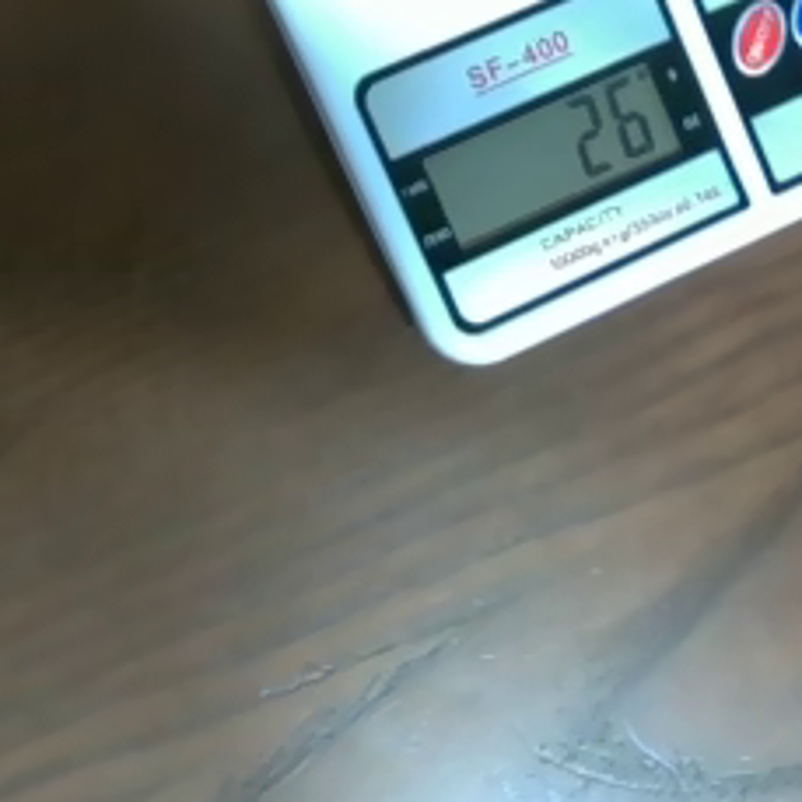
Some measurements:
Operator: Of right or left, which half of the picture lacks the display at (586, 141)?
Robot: left
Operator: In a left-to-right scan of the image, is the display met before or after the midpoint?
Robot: after
